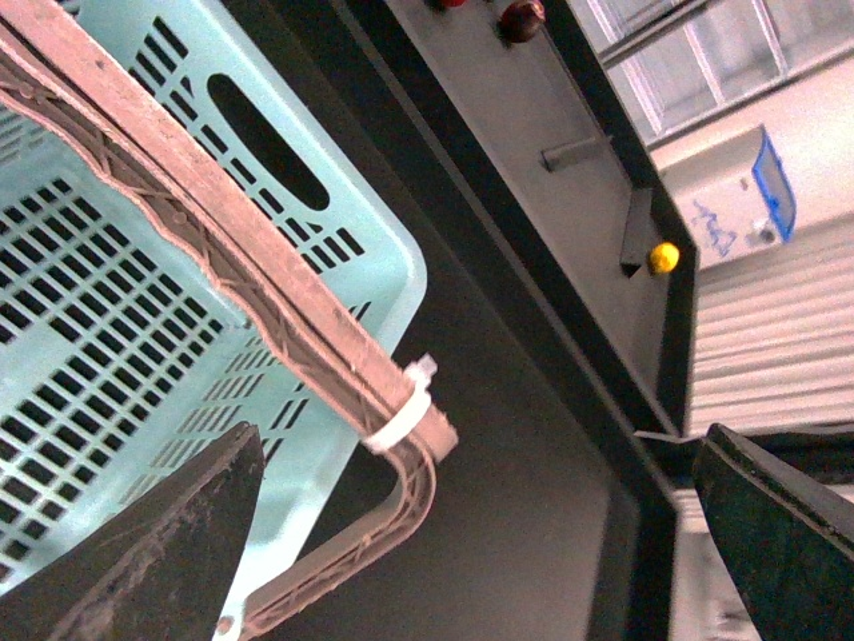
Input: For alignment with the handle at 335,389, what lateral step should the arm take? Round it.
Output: Around 4 cm to the left.
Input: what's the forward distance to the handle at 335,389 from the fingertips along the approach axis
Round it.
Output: 6 cm from the fingertips.
